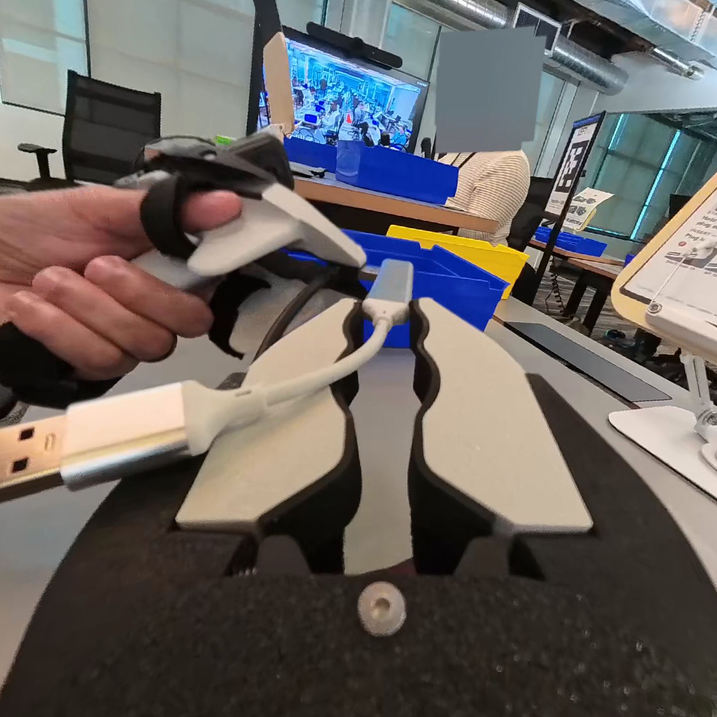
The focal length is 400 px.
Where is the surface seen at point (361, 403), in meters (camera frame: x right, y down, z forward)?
(0.004, 0.040, 0.366)

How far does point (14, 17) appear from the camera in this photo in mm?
3666

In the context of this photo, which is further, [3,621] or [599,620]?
[3,621]

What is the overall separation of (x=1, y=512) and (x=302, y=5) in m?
5.567

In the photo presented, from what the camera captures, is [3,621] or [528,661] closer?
[528,661]

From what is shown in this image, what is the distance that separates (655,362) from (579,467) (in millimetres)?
3423

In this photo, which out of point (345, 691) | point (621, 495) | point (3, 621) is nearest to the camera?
point (345, 691)

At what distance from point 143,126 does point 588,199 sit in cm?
341.0

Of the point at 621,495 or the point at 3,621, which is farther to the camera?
the point at 3,621

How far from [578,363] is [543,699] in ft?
2.005

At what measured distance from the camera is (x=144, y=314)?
0.184 metres

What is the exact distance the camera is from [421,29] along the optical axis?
4.507 meters

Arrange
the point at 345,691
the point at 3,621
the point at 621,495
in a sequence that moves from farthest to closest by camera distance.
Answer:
the point at 3,621
the point at 621,495
the point at 345,691

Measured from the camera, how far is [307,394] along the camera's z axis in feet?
0.294

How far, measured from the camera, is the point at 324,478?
0.071 metres

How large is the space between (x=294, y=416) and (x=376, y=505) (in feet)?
0.647

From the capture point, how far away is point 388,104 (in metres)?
3.755

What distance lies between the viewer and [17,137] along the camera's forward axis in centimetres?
395.8

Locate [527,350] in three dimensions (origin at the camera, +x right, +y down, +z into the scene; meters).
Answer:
(0.257, -0.014, 0.580)

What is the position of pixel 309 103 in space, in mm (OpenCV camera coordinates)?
(-437, -2333, 3521)

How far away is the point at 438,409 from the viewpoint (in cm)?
8.4

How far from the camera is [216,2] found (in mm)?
3919

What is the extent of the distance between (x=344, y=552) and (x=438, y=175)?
0.997 meters
